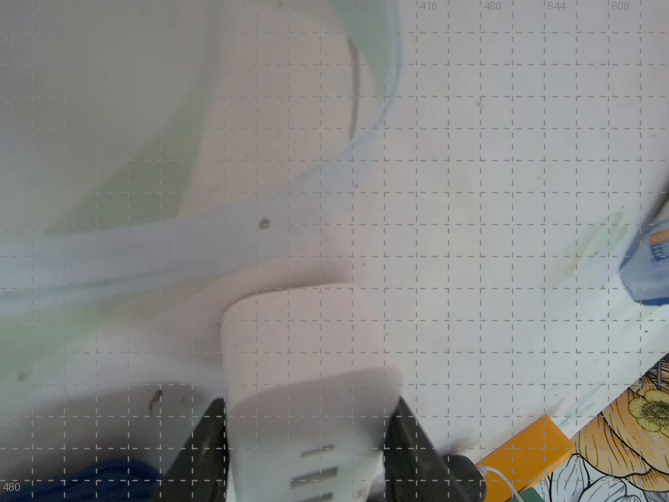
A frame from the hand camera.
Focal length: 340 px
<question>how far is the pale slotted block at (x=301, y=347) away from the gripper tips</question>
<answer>0.034 metres</answer>
